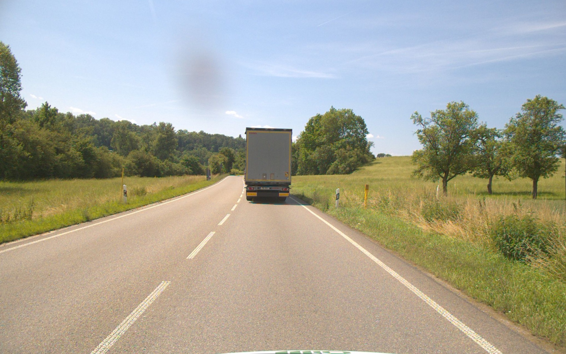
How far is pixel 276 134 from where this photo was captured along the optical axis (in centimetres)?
2561

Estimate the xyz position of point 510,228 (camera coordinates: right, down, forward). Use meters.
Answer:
(4.10, 0.94, 8.74)

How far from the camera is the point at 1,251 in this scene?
910 cm

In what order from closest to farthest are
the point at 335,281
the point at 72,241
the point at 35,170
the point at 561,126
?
the point at 335,281
the point at 72,241
the point at 561,126
the point at 35,170

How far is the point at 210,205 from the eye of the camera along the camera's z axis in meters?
23.6

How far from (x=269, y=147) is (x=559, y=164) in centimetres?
1772

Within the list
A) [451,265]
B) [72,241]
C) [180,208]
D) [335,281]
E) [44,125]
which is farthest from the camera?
[44,125]

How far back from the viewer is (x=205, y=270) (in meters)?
7.72

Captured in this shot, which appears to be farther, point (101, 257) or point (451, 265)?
point (101, 257)

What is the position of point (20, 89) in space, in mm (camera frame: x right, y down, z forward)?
(-22676, -6814, 40442)

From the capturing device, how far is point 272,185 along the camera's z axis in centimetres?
2911

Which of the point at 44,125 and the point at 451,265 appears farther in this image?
the point at 44,125

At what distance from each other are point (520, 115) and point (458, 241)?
22763mm

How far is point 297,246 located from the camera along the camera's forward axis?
34.2 ft

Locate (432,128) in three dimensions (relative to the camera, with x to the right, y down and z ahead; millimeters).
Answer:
(9740, -2920, 32050)

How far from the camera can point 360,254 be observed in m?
9.44

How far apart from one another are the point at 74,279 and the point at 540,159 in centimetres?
2816

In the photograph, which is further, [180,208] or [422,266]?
[180,208]

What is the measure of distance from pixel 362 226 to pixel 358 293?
26.7ft

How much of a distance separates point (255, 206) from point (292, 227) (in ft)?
29.8

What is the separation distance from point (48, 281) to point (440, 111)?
28555mm

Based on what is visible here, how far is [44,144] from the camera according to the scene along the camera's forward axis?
2464 inches

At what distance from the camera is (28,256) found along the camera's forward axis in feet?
28.5
